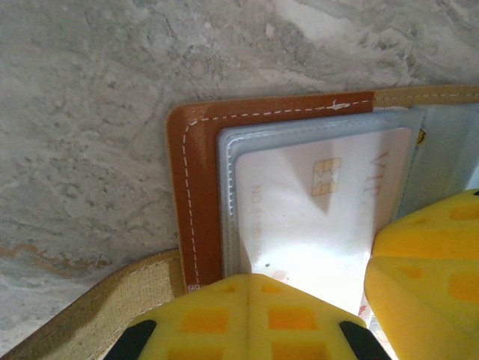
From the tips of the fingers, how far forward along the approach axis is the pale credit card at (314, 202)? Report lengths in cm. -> Approx. 0.6 centimetres.
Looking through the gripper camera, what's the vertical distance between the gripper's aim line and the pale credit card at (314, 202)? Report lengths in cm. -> Jog 2.9 centimetres up.
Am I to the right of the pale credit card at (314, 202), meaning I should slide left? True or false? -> false
